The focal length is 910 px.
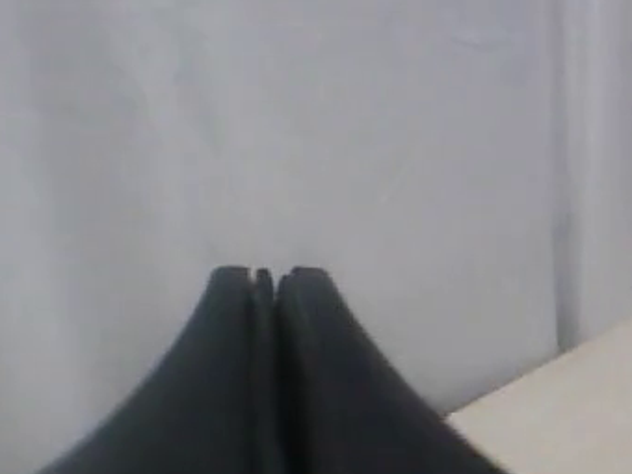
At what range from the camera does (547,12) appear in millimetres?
903

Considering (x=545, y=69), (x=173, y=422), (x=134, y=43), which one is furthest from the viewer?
(x=545, y=69)

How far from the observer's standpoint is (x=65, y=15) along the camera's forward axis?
1.986 feet

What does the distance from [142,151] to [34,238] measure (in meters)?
0.099

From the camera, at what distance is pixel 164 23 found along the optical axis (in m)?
0.650

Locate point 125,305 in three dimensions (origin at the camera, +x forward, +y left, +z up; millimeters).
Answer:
(696, 144, -51)

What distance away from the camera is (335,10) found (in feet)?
2.434

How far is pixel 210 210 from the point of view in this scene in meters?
0.718

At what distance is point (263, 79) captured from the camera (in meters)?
0.715

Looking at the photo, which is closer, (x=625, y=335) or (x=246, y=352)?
(x=246, y=352)

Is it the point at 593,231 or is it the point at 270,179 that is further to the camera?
the point at 593,231

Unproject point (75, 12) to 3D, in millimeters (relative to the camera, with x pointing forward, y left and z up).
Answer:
(609, 165, 153)

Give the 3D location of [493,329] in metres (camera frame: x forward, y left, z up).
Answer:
(0.969, -0.182, -0.094)

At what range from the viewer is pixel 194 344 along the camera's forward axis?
0.094 metres

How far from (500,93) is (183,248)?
37.0 centimetres

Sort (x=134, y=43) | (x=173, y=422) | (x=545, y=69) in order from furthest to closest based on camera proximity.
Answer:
1. (x=545, y=69)
2. (x=134, y=43)
3. (x=173, y=422)

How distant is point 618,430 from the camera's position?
0.903 meters

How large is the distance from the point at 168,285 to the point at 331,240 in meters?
0.161

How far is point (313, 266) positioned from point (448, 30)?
25.0 centimetres

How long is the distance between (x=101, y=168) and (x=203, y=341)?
581mm

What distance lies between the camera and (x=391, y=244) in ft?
2.790

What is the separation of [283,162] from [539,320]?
1.329 feet

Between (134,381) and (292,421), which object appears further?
(134,381)
